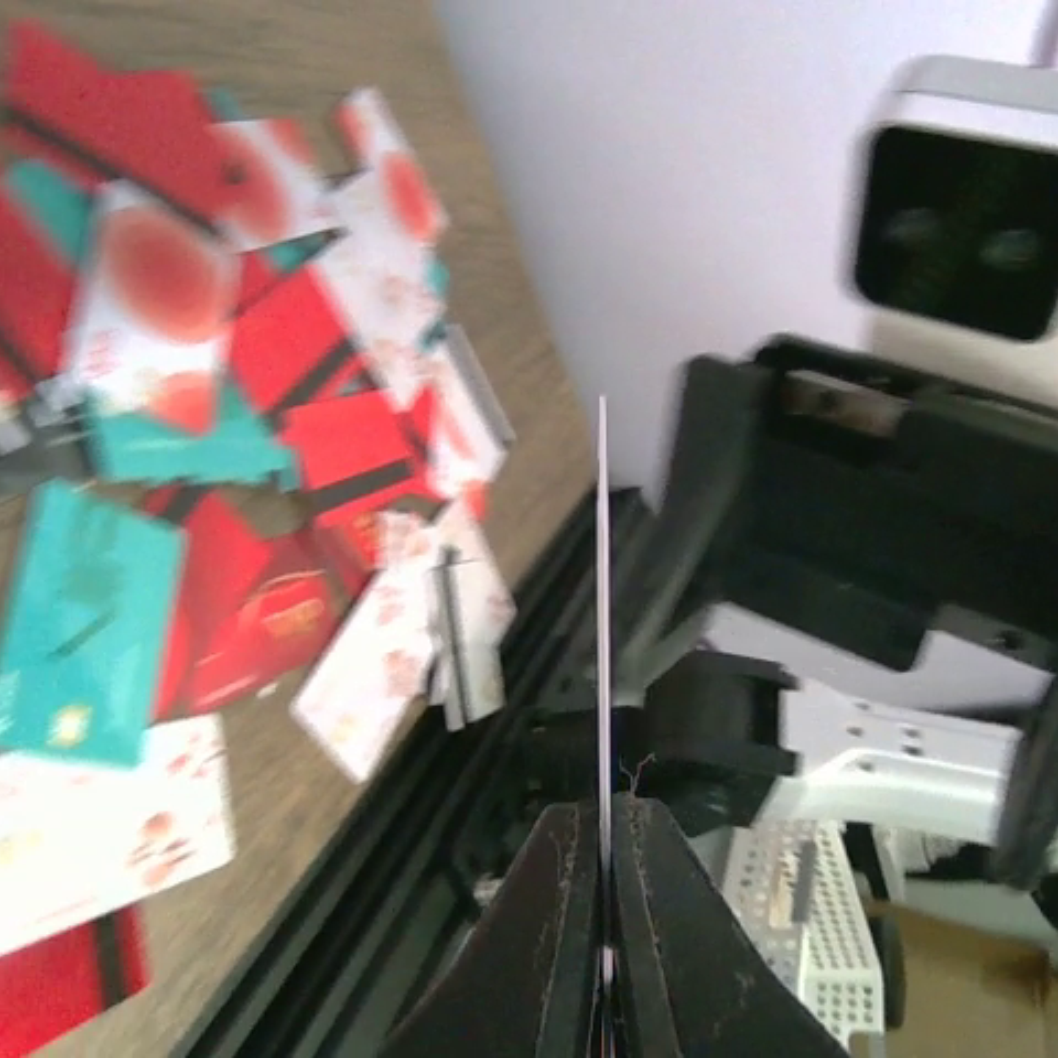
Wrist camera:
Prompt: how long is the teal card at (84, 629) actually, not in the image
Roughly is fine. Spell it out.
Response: eight centimetres

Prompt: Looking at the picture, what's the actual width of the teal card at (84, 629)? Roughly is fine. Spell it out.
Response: five centimetres

